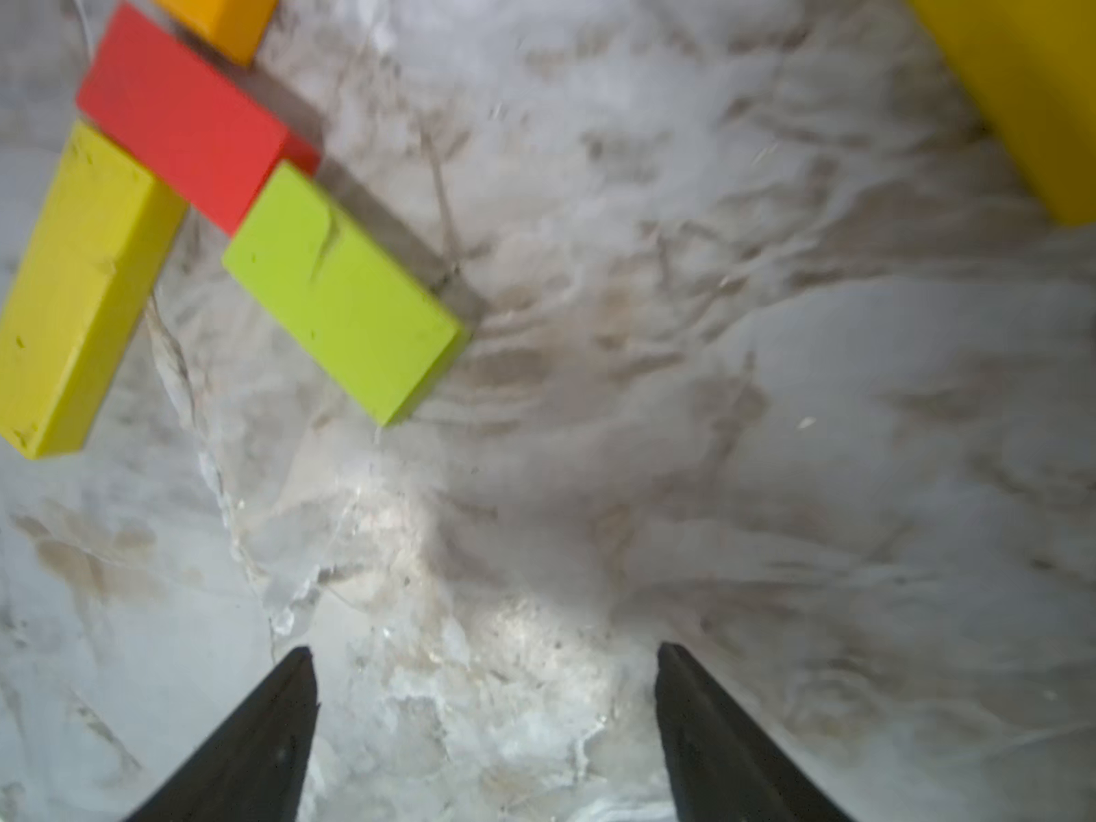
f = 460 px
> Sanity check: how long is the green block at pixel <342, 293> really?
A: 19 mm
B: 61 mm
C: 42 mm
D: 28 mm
B
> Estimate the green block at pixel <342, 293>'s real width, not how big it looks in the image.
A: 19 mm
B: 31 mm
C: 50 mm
B
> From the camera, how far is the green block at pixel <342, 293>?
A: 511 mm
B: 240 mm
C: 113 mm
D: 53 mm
C
